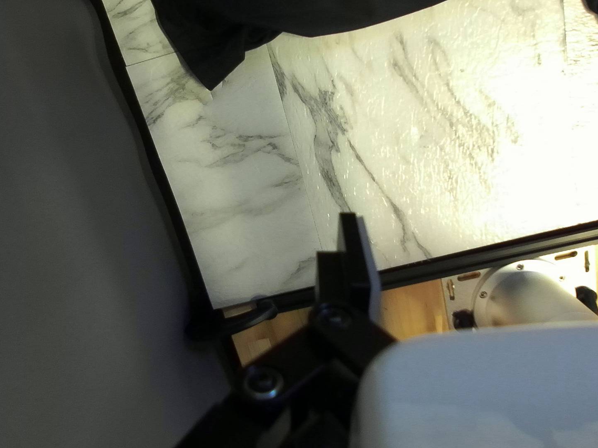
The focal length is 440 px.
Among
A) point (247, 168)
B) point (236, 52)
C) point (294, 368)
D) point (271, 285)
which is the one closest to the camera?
point (294, 368)

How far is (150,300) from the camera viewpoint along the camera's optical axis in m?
0.488

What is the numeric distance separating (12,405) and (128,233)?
0.208 meters

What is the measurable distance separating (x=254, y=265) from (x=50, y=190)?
0.260 metres

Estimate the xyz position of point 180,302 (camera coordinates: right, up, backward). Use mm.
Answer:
(-145, -96, -555)

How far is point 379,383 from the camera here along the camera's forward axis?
7.5 centimetres

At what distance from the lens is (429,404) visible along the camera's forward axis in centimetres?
7.0

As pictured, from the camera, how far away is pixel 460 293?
58.2 cm

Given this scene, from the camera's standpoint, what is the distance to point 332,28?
46.7cm

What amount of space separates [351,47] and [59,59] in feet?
0.938

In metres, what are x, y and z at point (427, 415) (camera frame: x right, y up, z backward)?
(0.020, -0.029, -0.069)

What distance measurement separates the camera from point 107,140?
0.465 metres

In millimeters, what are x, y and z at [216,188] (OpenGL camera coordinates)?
(-98, 42, -542)

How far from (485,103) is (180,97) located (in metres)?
0.336

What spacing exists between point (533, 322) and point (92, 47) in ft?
1.734

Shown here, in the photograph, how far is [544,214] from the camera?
54.1 centimetres

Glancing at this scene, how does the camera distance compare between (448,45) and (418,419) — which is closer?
(418,419)

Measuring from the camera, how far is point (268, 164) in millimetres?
532

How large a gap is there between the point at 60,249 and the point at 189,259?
0.693ft

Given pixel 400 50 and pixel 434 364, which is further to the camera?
pixel 400 50

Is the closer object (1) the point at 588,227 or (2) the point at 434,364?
(2) the point at 434,364

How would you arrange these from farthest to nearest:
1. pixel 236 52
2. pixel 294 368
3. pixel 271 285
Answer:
pixel 271 285 > pixel 236 52 > pixel 294 368

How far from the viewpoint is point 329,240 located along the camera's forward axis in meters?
0.559
